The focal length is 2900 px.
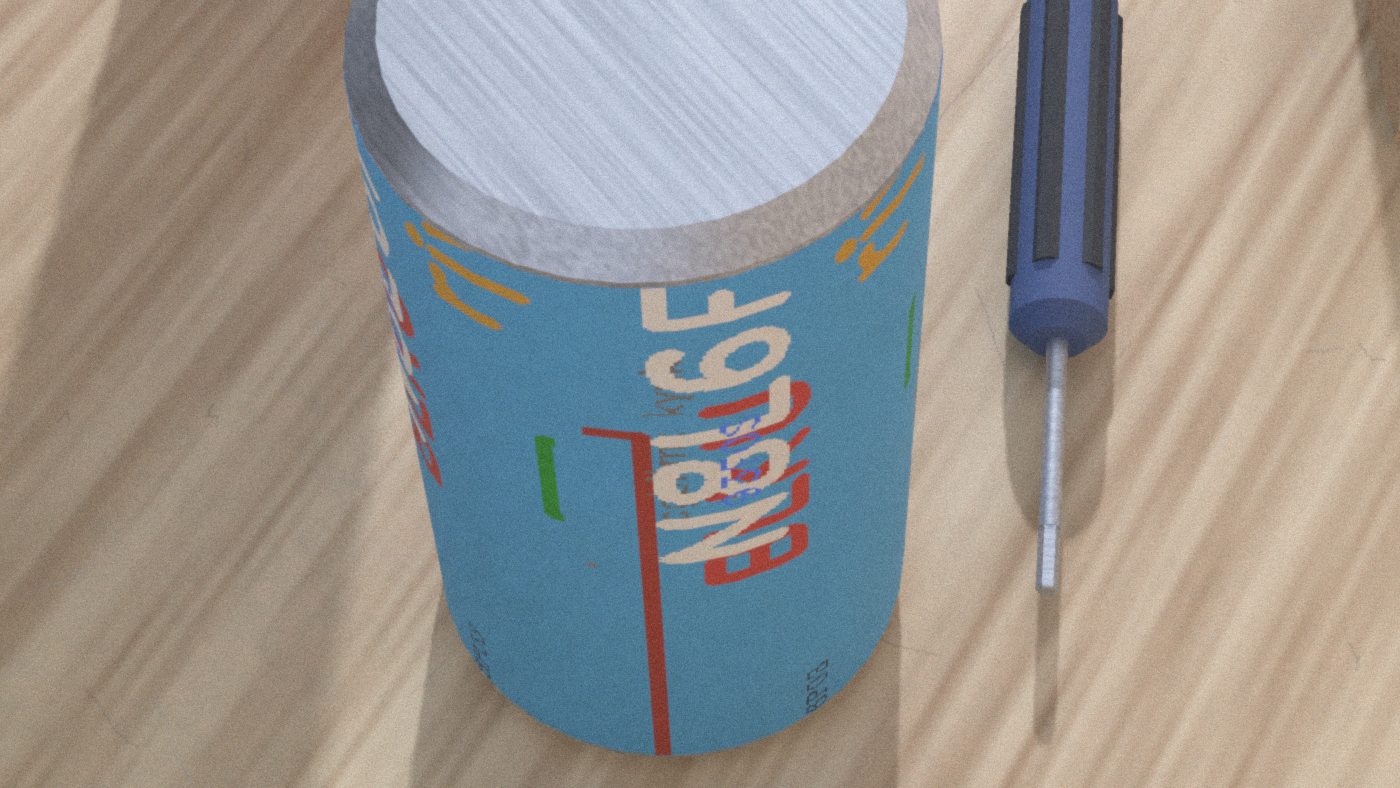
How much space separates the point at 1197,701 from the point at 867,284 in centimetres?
11.3

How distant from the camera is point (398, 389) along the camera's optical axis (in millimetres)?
435

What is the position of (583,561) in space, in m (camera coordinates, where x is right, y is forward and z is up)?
(-0.014, 0.354, -0.020)

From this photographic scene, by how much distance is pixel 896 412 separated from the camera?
1.168 ft

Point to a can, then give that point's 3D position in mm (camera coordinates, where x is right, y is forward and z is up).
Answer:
[657, 339], at (-5, 310, 6)

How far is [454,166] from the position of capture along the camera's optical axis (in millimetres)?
305

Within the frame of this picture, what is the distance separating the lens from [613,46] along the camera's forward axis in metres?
0.31

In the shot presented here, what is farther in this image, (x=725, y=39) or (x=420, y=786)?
(x=420, y=786)

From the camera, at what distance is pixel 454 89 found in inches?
12.22

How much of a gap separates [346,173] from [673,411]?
150mm

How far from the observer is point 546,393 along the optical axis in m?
0.32

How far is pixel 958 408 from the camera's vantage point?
1.416ft

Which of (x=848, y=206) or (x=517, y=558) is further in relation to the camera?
(x=517, y=558)

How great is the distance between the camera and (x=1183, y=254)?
0.45 metres

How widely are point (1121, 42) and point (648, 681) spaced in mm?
143

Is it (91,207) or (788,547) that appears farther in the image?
(91,207)

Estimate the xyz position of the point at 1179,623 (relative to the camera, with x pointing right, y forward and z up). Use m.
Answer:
(0.068, 0.411, -0.033)

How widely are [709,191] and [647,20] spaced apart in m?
0.02
